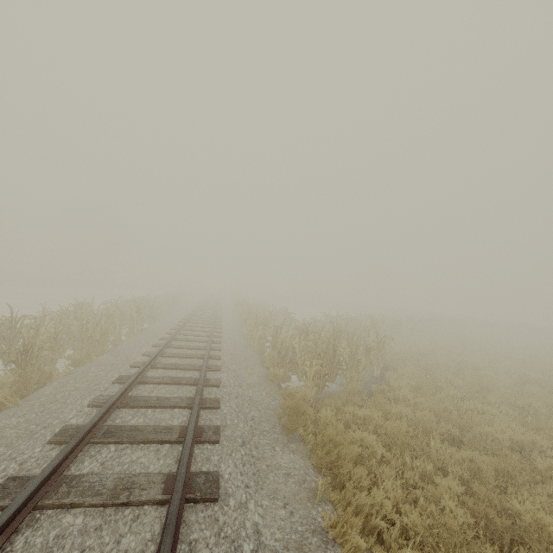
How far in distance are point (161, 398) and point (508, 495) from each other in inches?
253

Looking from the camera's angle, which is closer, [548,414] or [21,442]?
[21,442]

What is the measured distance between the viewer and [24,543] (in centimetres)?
262

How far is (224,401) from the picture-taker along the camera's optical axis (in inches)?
242

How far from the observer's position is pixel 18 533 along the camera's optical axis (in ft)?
8.86

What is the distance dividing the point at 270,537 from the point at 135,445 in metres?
2.43

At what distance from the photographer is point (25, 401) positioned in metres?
5.61

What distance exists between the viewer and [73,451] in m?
3.84

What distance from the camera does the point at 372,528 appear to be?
3.73 meters

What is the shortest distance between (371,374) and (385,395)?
3.27 m

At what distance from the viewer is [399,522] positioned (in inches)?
146

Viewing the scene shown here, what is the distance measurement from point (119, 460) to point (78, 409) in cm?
199

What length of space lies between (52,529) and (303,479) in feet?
9.92

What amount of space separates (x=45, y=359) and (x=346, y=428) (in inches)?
348

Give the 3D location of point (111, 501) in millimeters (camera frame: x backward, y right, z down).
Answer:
(-3119, -1857, 2539)

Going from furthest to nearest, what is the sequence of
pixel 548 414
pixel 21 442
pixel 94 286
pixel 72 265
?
pixel 72 265 > pixel 94 286 > pixel 548 414 > pixel 21 442

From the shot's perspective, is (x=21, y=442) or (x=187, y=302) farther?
(x=187, y=302)

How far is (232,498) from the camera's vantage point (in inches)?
135

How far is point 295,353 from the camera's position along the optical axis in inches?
415

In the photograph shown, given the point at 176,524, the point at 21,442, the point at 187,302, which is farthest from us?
the point at 187,302

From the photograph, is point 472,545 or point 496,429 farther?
point 496,429
